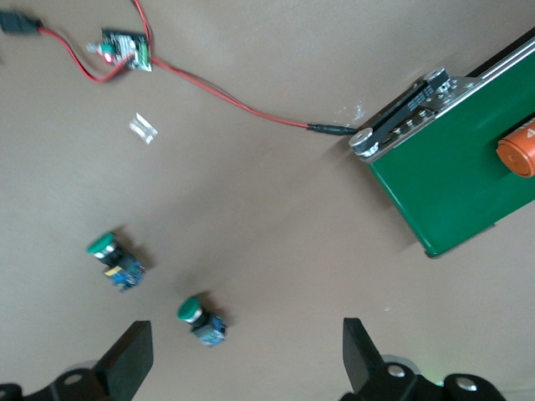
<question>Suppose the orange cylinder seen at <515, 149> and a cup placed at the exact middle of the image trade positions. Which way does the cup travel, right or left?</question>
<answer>right</answer>
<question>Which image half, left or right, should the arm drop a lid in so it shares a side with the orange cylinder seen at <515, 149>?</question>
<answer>right</answer>
